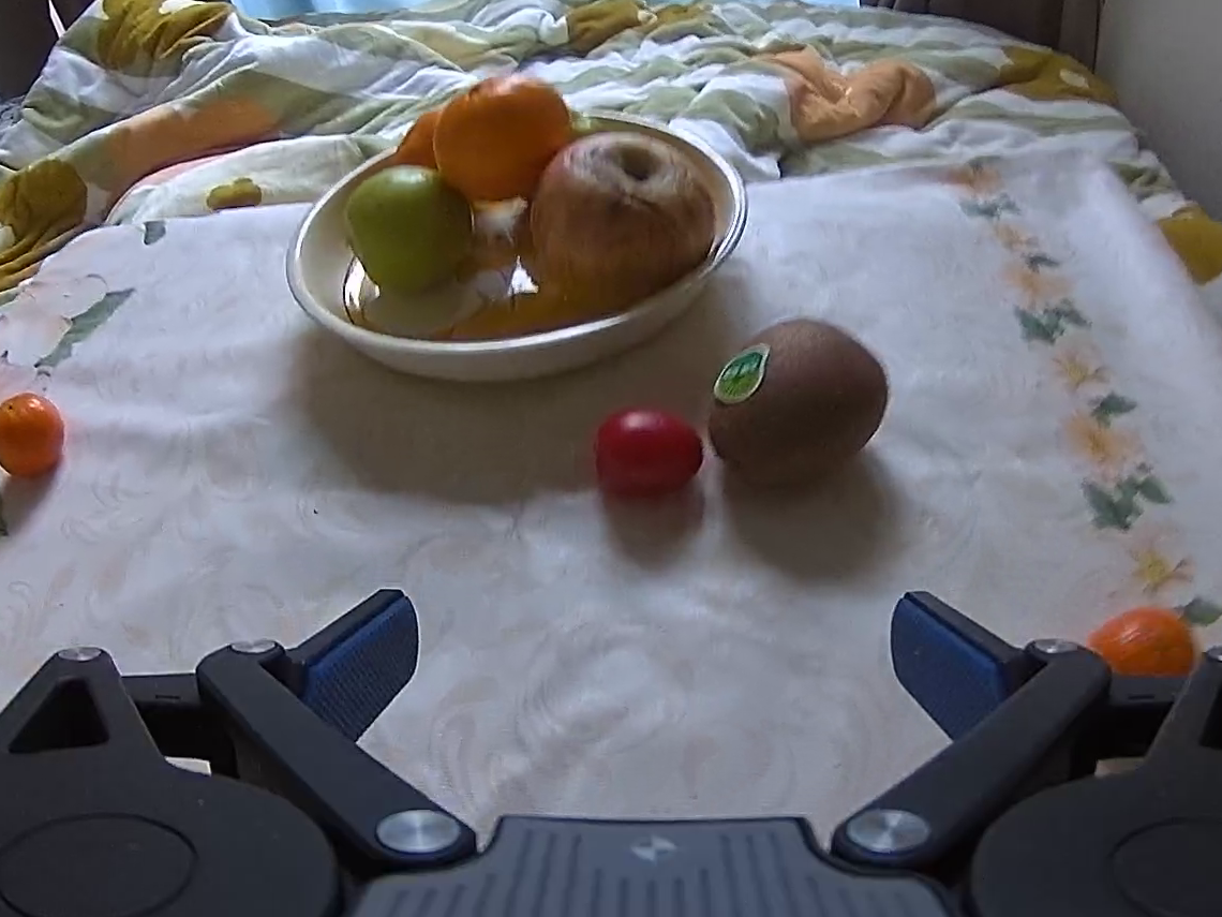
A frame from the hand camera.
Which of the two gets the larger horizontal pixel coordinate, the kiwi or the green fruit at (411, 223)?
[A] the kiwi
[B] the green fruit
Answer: [A] the kiwi
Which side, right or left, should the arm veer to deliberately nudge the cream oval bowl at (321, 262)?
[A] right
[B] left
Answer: [B] left
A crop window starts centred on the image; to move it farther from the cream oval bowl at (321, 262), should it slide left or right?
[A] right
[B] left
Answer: [A] right
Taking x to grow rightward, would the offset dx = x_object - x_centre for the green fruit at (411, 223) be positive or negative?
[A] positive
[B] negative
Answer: [B] negative
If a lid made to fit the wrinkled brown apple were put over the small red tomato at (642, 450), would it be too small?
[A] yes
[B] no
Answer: [B] no
